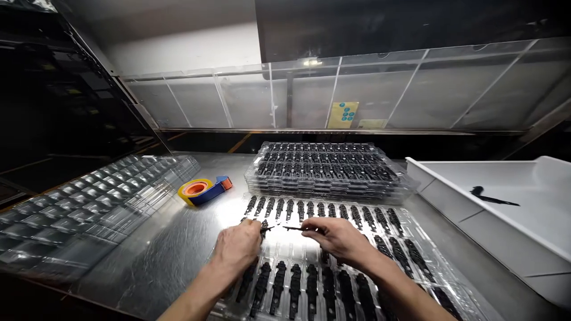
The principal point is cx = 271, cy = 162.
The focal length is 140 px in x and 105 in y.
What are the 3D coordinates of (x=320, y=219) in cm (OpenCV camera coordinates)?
(9.1, 14.2, 26.2)

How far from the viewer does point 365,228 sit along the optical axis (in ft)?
1.18

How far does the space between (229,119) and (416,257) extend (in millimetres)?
809

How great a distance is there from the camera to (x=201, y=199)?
1.502ft

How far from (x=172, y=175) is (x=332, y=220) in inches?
21.88

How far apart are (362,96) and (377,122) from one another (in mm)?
153

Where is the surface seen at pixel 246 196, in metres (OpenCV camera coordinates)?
(-0.085, 0.156, 0.485)

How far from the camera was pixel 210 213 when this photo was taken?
438mm

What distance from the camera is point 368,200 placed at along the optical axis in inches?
17.22

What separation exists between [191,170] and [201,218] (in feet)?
0.94

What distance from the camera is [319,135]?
965mm

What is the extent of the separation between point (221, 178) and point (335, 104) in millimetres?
554

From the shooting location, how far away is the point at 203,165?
27.81 inches

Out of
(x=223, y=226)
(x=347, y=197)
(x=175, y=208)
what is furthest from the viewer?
(x=175, y=208)

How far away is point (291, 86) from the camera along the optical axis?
50.9 cm

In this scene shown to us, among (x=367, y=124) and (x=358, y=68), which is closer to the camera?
(x=358, y=68)

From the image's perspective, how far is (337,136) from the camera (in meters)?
0.92

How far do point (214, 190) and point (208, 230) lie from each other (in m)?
0.16

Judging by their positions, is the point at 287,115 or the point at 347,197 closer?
the point at 347,197

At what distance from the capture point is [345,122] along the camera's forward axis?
0.57 meters

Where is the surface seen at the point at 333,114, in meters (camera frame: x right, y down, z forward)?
(0.244, -0.249, 0.552)

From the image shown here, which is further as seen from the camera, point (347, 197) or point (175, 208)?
point (175, 208)

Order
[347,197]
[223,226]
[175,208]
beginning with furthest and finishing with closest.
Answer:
1. [175,208]
2. [347,197]
3. [223,226]
